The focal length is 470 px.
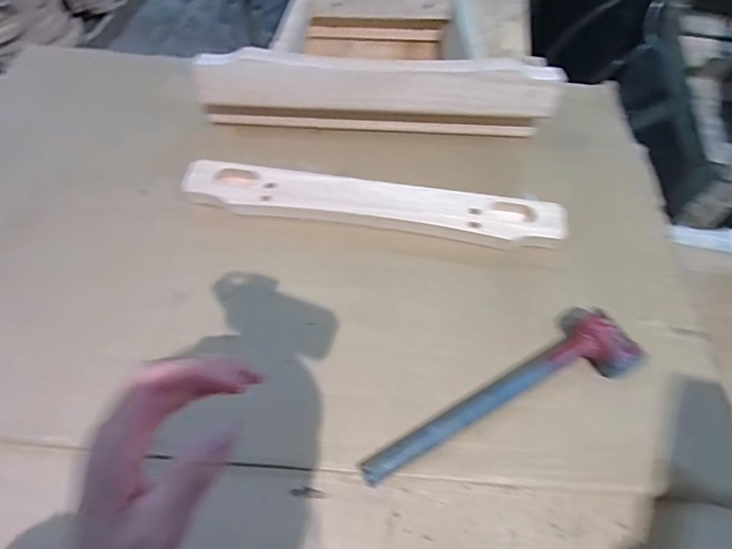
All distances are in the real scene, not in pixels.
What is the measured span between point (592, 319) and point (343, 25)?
0.660 m

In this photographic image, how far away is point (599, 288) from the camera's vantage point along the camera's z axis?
59.2 cm

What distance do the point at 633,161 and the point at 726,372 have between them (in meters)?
0.320

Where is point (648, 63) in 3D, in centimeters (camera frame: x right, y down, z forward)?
(62.1, -46.6, 105.3)

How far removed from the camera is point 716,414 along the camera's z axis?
1.642ft

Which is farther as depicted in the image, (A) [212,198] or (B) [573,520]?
(A) [212,198]

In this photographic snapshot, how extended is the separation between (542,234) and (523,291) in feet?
0.252

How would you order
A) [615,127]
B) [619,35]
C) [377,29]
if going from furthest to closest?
1. [619,35]
2. [377,29]
3. [615,127]

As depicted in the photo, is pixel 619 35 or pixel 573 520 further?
pixel 619 35

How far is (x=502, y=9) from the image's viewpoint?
3.161ft

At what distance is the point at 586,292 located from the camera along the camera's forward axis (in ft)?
1.937

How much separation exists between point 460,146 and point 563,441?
430 millimetres

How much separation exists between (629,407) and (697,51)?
2.267 feet

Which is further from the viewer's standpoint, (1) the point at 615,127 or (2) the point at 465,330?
(1) the point at 615,127

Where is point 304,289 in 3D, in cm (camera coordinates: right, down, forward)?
(-7.5, 1.8, 56.7)

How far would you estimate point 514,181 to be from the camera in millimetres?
680

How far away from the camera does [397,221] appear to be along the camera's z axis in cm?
60.6

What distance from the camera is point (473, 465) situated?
0.465 metres

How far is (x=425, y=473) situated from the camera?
45.9 centimetres

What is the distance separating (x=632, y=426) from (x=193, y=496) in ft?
1.512

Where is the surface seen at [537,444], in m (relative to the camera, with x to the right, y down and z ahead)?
(0.173, 0.172, 0.482)

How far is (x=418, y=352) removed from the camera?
0.551 meters

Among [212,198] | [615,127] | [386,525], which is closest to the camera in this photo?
[386,525]
